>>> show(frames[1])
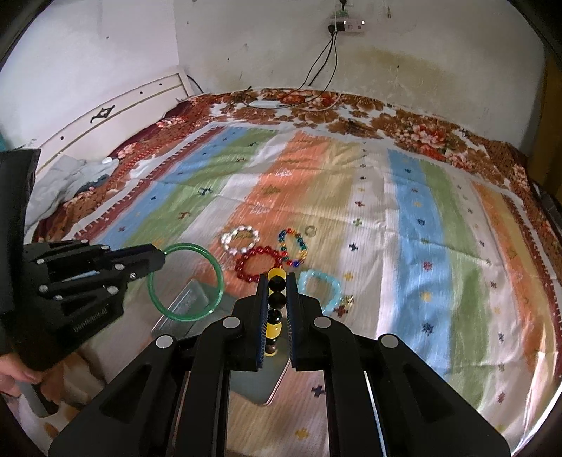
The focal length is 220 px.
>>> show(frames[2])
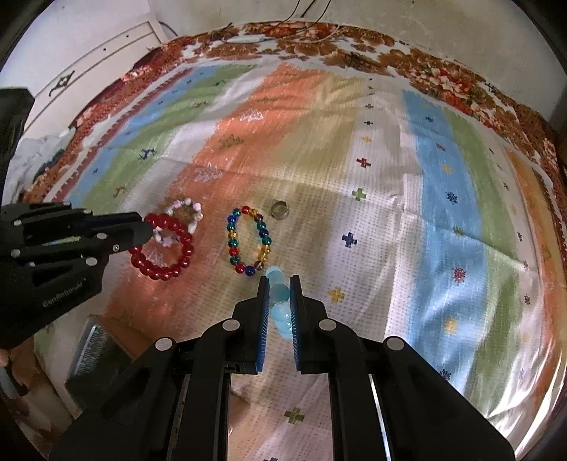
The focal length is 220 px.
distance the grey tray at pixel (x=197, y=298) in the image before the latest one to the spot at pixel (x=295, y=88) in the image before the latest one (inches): 42
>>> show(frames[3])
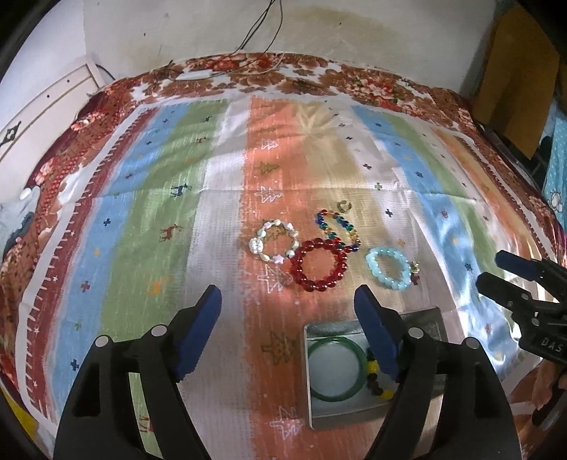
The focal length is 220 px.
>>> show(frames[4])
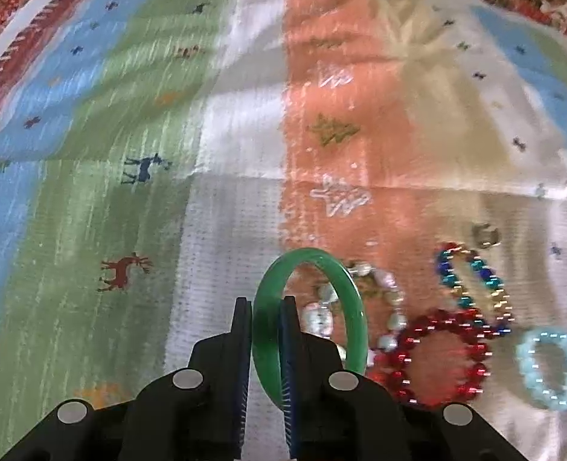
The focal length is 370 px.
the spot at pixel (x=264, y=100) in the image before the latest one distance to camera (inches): 21
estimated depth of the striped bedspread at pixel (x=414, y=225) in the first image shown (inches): 15
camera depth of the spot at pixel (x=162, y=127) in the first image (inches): 31
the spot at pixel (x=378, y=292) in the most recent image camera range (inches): 9
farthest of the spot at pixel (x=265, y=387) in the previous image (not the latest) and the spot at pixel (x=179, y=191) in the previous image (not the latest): spot at pixel (x=179, y=191) in the previous image (not the latest)
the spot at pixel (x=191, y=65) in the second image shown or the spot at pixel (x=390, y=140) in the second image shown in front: spot at pixel (x=390, y=140) in the second image shown
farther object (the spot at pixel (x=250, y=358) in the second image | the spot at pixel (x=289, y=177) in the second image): spot at pixel (x=289, y=177) in the second image
